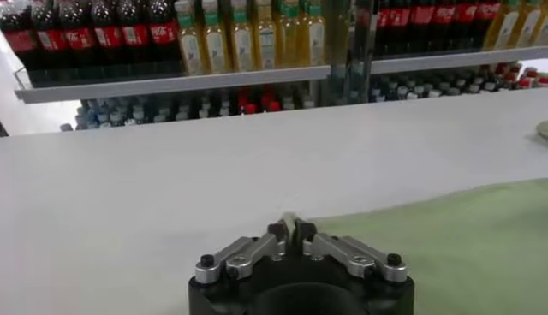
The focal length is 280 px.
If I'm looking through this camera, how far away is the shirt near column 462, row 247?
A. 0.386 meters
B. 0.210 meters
B

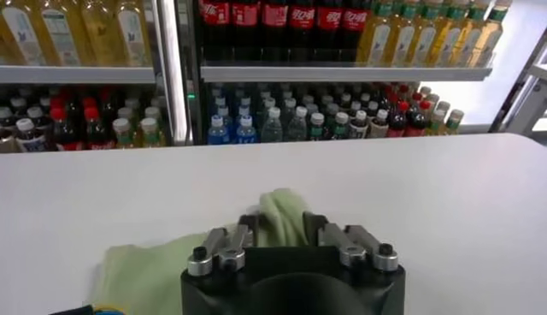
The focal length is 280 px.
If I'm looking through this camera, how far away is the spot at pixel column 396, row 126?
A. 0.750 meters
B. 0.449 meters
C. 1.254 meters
A

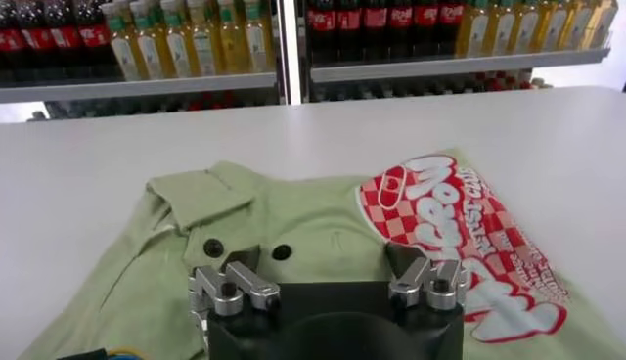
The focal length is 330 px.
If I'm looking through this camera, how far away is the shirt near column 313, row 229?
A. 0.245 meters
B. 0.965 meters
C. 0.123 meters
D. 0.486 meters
A

